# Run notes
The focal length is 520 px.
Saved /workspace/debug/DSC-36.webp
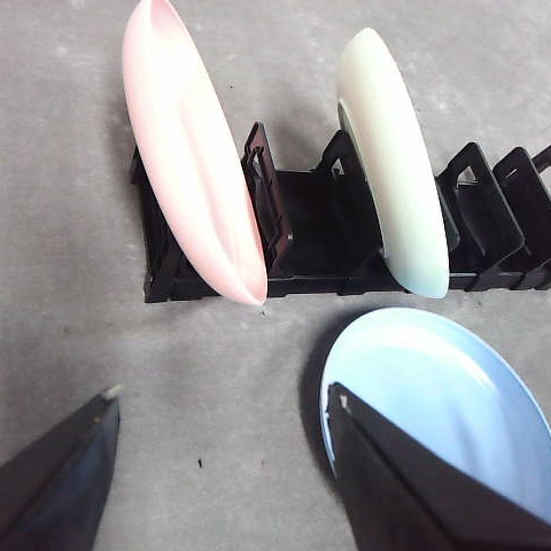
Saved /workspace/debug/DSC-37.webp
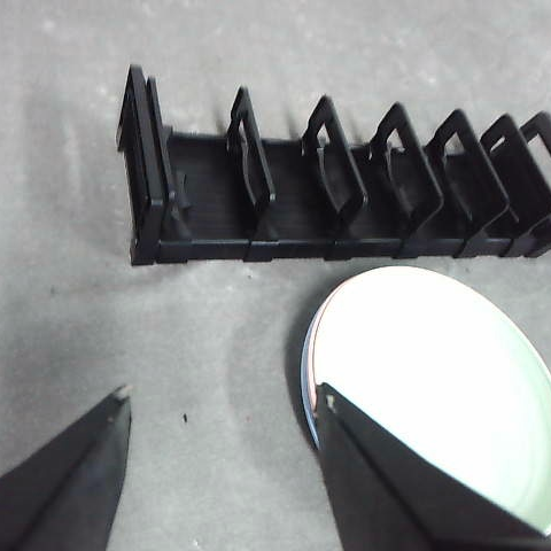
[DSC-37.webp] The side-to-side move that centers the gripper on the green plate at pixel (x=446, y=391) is 168 mm right.
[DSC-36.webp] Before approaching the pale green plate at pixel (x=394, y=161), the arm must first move 96 mm right and 28 mm up.
